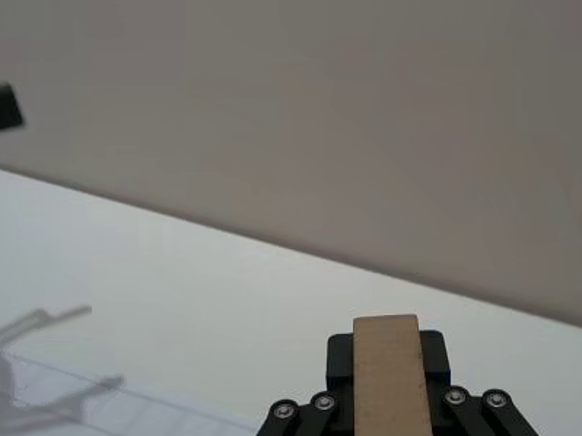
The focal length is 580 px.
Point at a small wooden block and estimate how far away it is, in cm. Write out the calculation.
Pixel: (390, 388)
Edges: (355, 394), (425, 390)
Size in the image = √((425 - 355)² + (394 - 390)²) = 70 px
Real size ≈ 1.7 cm
Depth = focal length × real size / size in the image = 580 × 1.7 / 70 = 14.1 cm
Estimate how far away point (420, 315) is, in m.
0.407
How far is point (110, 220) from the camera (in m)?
0.497
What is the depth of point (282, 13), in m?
0.390
